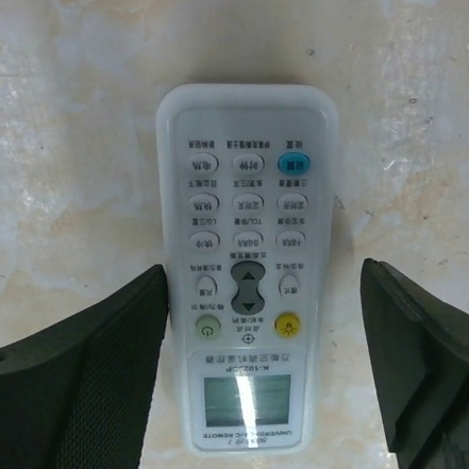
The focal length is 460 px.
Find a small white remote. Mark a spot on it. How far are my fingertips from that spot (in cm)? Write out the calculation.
Where the fingertips would meet: at (270, 273), depth ≈ 14.9 cm
Small white remote: at (248, 267), depth ≈ 13.5 cm
Forward = object depth - fingertip depth = 13.5 - 14.9 = -1.4 cm
Right of the fingertips ≈ -0.6 cm
Down from the fingertips ≈ -0.4 cm
Total distance = √(forward² + right² + down²) = √((-1.4)² + (-0.6)² + (-0.4)²) = 1.6 cm
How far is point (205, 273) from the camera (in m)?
0.14
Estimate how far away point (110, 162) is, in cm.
14.5
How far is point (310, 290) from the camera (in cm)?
14.9
